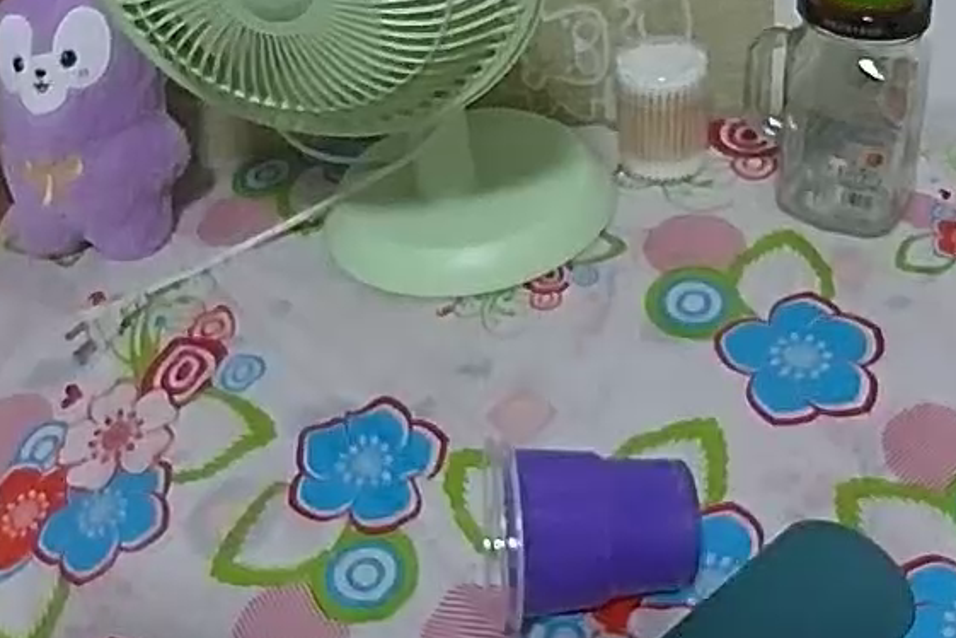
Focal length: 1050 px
> the purple cup how wide
A. 7.8 cm B. 2.9 cm C. 4.8 cm
A
> How far is the purple cup from where the picture was taken?
A. 39.4 cm B. 84.6 cm
A
